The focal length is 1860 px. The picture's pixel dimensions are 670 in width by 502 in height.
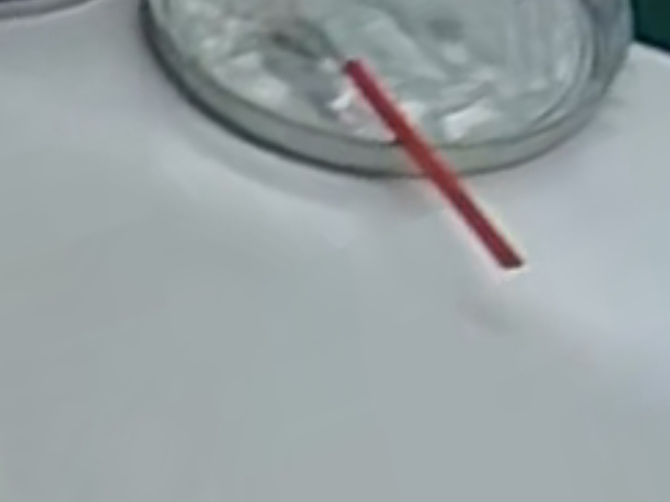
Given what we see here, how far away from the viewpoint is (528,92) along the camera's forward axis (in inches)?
19.56

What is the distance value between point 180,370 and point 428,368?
0.057 meters

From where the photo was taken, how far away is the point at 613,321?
1.488 ft

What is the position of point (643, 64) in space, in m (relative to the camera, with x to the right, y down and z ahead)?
(0.082, -0.049, 0.501)

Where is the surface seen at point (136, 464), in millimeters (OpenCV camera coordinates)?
(-41, 44, 383)

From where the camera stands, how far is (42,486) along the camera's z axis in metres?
0.376

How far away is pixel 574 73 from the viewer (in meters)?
0.497

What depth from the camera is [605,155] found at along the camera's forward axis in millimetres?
475

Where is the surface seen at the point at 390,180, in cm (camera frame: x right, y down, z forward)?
(1.3, -1.7, 45.5)

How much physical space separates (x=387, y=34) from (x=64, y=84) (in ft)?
0.296

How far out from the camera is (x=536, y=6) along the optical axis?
51.5 centimetres

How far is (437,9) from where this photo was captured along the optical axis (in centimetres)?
50.8

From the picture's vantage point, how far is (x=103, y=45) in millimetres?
480

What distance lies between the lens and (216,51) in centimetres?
48.5
